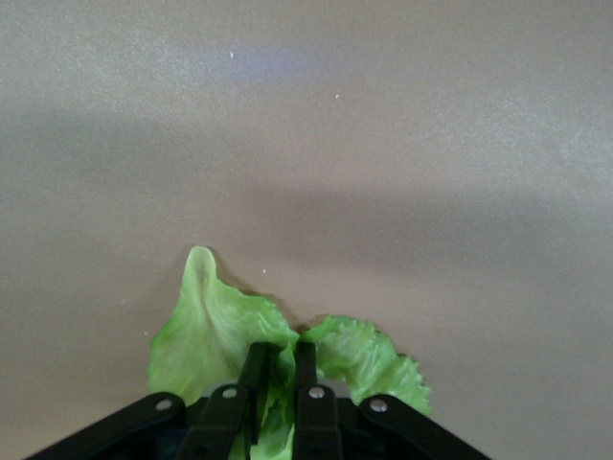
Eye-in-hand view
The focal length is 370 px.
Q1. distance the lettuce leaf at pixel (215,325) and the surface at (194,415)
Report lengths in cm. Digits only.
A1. 4.1

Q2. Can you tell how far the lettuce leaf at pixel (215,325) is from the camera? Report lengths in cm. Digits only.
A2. 15.0

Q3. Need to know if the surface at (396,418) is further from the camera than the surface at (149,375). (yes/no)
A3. No

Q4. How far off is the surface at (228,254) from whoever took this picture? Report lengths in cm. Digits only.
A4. 14.8

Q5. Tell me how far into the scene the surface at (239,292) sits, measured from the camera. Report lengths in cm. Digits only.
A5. 15.0

